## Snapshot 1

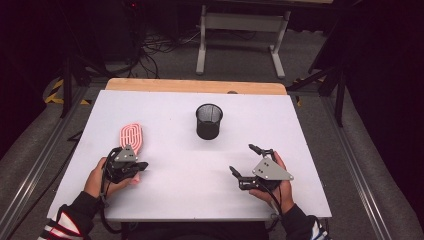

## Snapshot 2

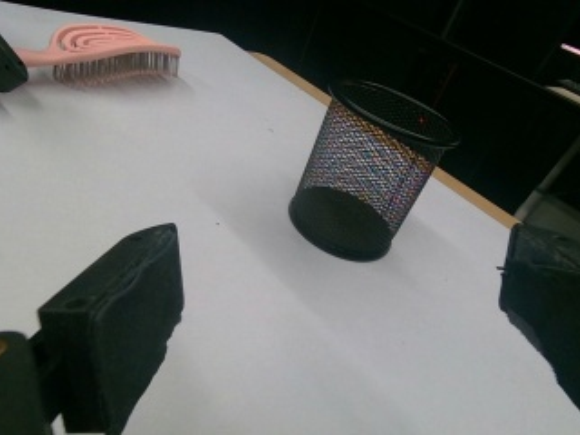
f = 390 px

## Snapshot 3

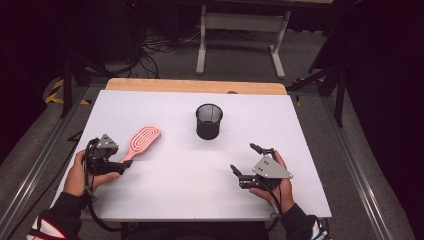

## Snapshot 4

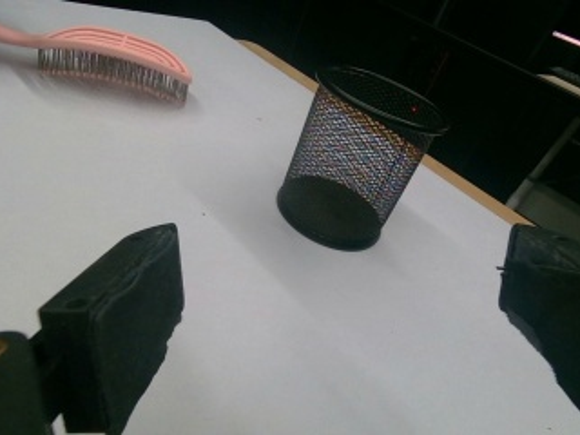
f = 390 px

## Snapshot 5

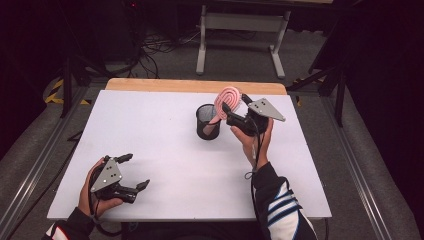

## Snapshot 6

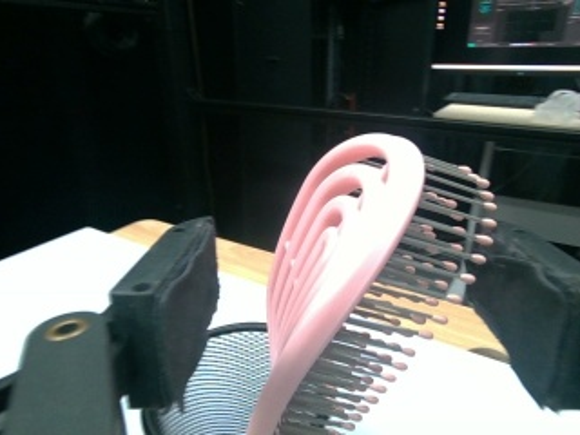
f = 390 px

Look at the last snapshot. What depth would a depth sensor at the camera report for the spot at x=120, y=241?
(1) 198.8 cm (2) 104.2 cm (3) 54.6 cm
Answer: 3
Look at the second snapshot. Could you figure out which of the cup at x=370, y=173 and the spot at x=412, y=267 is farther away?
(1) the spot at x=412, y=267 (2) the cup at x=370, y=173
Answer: 1
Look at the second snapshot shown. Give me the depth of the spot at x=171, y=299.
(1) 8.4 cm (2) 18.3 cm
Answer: 1
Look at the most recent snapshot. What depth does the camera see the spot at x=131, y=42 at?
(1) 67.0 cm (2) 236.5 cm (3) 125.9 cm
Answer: 3
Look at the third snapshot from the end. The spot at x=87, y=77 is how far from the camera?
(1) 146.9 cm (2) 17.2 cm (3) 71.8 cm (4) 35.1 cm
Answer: 4
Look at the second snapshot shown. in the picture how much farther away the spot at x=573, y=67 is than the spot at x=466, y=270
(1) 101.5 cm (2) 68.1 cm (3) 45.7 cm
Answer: 1
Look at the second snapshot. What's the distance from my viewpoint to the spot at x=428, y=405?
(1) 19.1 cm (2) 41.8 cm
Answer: 1
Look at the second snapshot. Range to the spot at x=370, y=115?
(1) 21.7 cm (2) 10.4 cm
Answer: 1
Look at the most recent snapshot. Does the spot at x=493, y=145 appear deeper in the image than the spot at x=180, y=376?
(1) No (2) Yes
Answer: 2
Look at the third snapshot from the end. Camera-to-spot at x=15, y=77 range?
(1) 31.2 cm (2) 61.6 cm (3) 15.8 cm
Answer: 1
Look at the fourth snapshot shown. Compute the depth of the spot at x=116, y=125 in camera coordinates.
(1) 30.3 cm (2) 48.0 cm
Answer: 1
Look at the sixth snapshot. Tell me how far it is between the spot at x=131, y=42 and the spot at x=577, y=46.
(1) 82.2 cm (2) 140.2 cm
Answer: 2
